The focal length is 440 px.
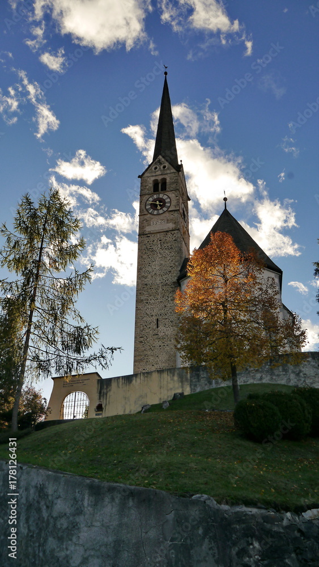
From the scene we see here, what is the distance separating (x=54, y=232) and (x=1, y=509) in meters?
12.1

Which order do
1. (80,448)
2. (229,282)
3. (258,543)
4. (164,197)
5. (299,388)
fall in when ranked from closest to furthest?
(258,543) → (80,448) → (299,388) → (229,282) → (164,197)

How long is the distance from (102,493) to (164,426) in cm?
550

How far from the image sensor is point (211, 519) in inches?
332

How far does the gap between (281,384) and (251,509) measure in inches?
490

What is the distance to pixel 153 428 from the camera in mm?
14094

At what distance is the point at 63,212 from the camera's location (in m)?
20.0

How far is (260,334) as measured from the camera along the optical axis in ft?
57.0

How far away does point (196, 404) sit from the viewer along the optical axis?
19.6m

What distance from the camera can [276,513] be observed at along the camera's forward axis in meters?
8.88

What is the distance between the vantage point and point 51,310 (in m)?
18.3

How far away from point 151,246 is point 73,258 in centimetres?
1474

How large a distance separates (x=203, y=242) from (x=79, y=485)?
2312 centimetres

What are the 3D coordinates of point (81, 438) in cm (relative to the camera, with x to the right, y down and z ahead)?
(-247, 491, 1402)

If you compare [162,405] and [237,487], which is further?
[162,405]

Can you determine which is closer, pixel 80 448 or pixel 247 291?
pixel 80 448

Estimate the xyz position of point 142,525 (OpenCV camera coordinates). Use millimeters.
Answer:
(-327, 4654, 8477)

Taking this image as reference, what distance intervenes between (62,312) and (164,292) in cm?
1406

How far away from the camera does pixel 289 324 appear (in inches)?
726

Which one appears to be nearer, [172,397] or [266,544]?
[266,544]

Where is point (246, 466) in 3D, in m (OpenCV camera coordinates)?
(2.18, 4.56, 11.01)

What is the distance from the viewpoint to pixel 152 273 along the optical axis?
1289 inches

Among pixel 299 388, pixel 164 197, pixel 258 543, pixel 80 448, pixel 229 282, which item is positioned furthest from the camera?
pixel 164 197
